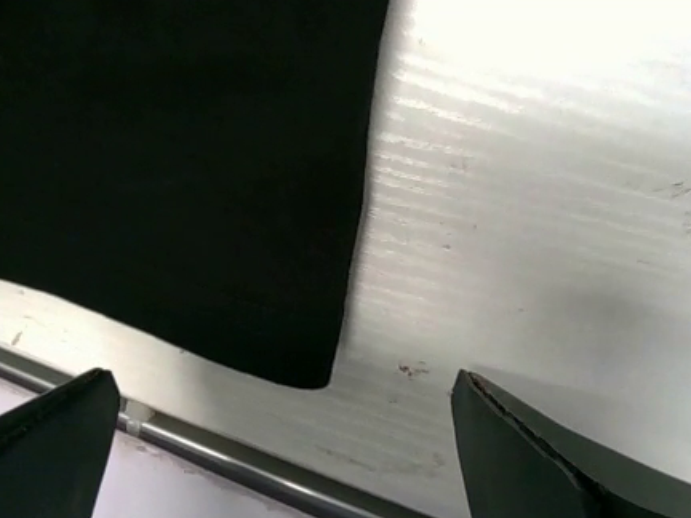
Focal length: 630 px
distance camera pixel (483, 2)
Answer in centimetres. Depth: 12.7 cm.
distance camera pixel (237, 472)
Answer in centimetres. Depth: 18.0 cm.
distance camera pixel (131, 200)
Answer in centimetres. Depth: 15.9 cm.
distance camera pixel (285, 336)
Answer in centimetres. Depth: 15.8 cm.
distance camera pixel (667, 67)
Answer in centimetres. Depth: 12.2 cm.
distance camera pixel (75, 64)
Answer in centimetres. Depth: 15.1 cm.
